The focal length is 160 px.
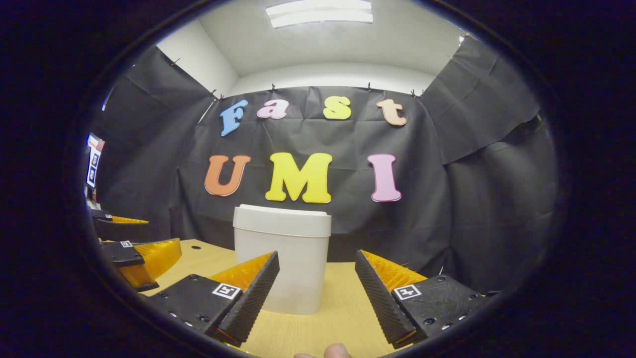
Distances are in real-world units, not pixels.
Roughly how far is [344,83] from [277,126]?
0.73 m

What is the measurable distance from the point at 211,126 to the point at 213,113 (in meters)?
0.19

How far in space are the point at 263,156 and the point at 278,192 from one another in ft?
0.89

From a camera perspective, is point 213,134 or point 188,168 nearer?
point 188,168

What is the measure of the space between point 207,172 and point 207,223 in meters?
0.37

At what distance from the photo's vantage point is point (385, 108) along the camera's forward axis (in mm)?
893

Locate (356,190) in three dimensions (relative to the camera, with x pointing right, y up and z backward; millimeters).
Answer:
(182, -31, -796)

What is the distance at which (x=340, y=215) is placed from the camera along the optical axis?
77.1 centimetres

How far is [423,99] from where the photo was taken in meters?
0.81

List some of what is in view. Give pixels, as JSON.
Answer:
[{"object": "bin", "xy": [282, 263]}]

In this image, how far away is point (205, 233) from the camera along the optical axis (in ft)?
2.46

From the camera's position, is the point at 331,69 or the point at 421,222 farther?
the point at 331,69

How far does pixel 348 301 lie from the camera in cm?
34.0

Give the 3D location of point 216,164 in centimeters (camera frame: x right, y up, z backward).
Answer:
(-68.4, 15.7, -87.4)

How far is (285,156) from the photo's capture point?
2.854 feet

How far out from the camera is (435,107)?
2.377ft

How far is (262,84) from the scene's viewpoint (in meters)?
1.49

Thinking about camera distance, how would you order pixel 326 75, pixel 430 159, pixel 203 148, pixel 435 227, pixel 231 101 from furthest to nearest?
pixel 326 75
pixel 231 101
pixel 203 148
pixel 430 159
pixel 435 227
